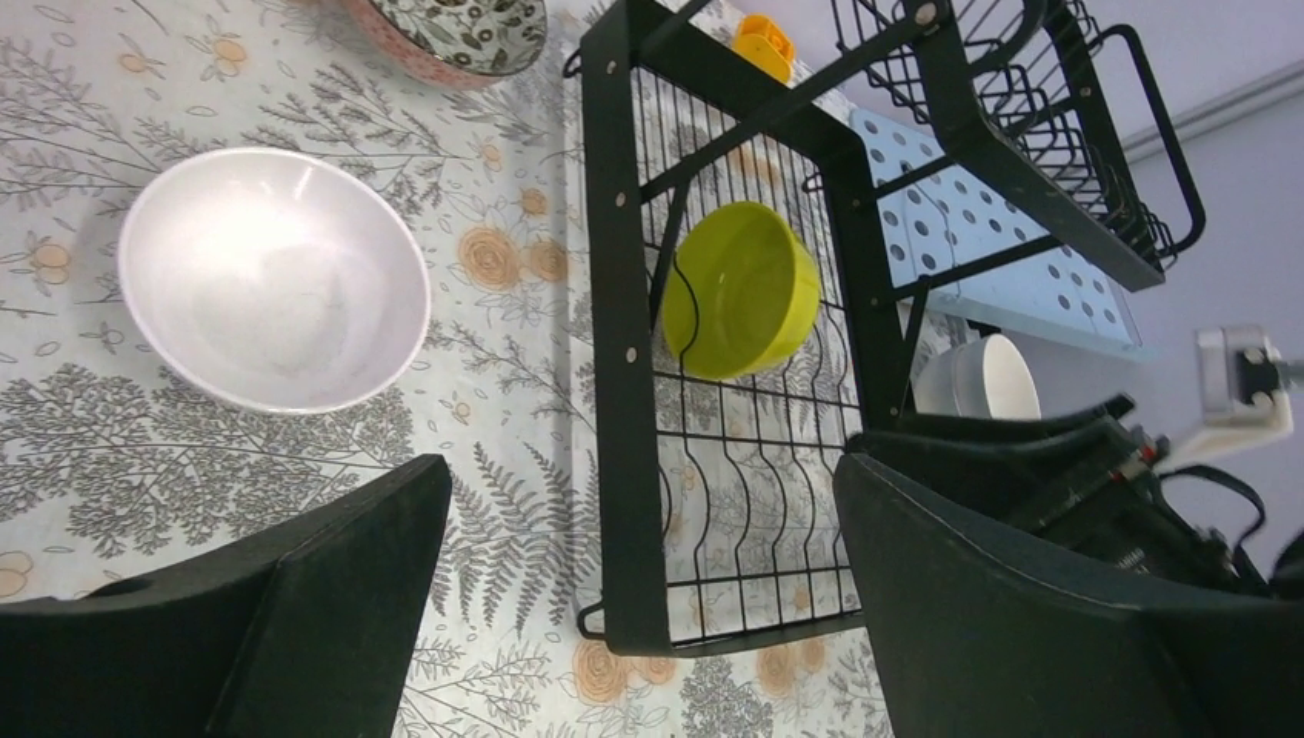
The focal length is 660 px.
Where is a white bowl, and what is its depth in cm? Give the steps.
Location: (274, 277)
Edge pixels: (234, 401), (314, 161)
Apparent size = sqrt((314 - 234)^2 + (401 - 161)^2) = 253 px
Real size: about 10.6 cm
Depth = focal length * real size / apparent size = 660 * 10.6 / 253 = 27.7 cm
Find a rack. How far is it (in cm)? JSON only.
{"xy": [726, 569], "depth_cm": 44.4}
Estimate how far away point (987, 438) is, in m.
0.378
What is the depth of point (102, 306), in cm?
25.9
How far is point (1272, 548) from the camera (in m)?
0.690
